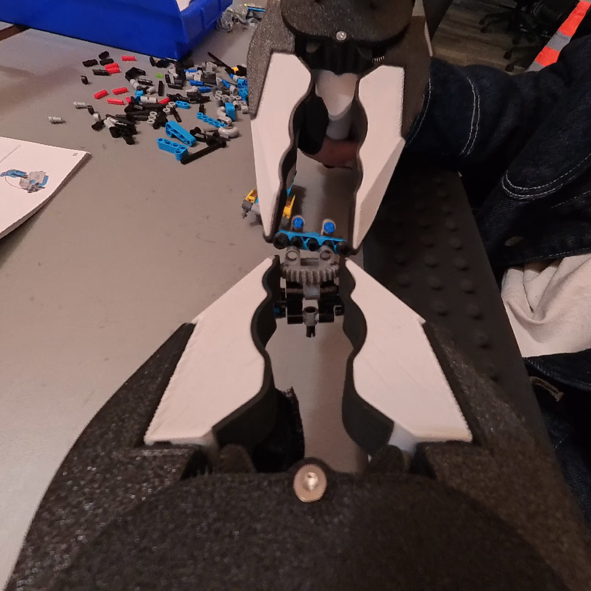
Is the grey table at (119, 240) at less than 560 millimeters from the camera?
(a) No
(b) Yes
b
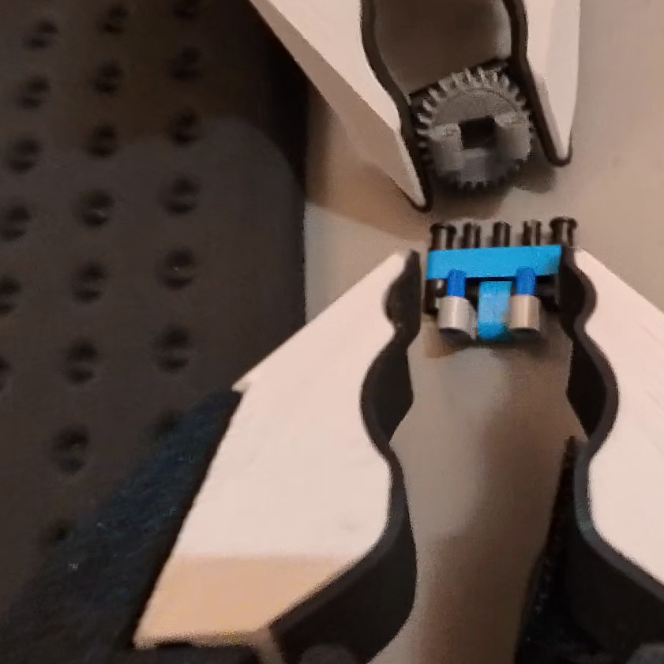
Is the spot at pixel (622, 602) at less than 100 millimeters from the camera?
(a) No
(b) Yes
b
